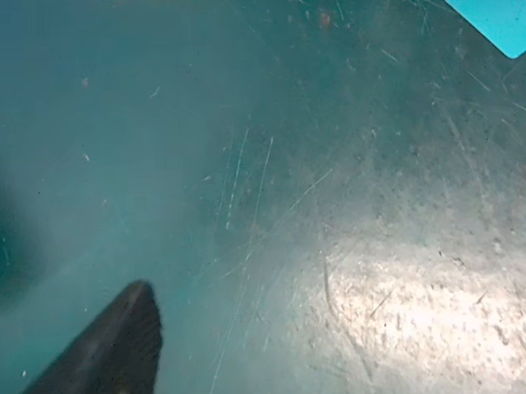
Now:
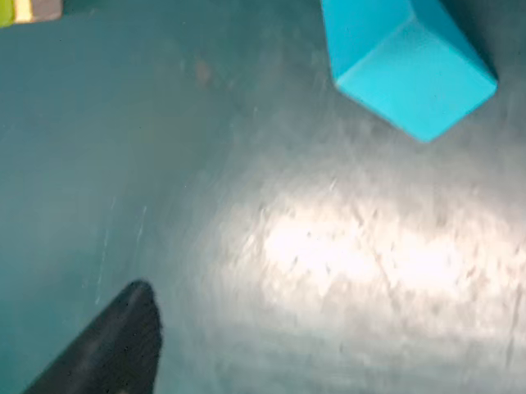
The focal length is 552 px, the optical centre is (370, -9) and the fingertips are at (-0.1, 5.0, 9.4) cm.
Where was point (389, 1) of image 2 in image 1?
out of view
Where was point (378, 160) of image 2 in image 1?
[471, 80]
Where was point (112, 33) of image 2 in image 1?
out of view
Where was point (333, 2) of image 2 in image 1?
out of view
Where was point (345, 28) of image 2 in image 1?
out of view
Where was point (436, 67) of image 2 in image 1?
out of view
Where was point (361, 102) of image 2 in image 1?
[459, 14]
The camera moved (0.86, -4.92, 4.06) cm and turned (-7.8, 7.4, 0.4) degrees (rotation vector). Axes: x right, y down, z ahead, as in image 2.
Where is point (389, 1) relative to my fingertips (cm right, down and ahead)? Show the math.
In image 1: out of view, so can't triangulate
Estimated depth ~ 15.1 cm
Right of the camera = (x - centre x) * depth / focal length = (389 - 370) * 15.1 / 552 = 0.5 cm
Down from the camera = (y - centre y) * depth / focal length = (1 - (-9)) * 15.1 / 552 = 0.3 cm
Offset = (right, down, depth) - fingertips = (0.5, 0.3, 15.1) - (-0.1, 5.0, 9.4) = (0.6, -4.7, 5.7) cm
Is that point where the fingertips would close? no
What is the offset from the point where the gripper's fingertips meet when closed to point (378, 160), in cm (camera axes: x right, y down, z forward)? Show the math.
In image 1: (471, 80)
Lens distortion: small
With the camera's turn undone = (471, 80) rotated by (7.8, -7.4, -0.4) degrees = (398, 3)
Parallax in y = 3 - 160 = -157 px
Pixels from centre = 3 - (-9) = 12 px
Depth = (focal length * move down - pixels from centre * move ahead) / parallax = (552 * (-4.92) - 12 * 4.06) / (-157) = (-2715.84 - 48.72) / (-157) = -2764.56 / (-157) = 17.6 cm
Right of the camera ~ 0.2 cm
Down from the camera ~ 5.0 cm
Offset = (right, down, depth) - fingertips = (0.2, 5.0, 17.6) - (-0.1, 5.0, 9.4) = (0.3, 0.0, 8.2) cm
Is that point where the fingertips would close? no
